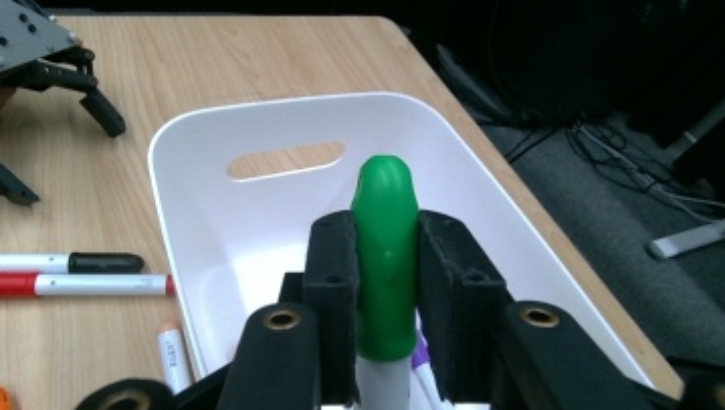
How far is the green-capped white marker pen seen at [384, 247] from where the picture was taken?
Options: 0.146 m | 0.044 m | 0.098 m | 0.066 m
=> 0.098 m
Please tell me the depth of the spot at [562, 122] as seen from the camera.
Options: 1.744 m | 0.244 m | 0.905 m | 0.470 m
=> 1.744 m
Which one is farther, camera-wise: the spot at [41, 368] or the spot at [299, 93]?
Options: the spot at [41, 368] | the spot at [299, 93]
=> the spot at [299, 93]
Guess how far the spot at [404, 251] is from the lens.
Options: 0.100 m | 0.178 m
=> 0.100 m
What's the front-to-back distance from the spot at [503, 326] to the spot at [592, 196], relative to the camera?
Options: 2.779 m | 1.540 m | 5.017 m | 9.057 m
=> 1.540 m
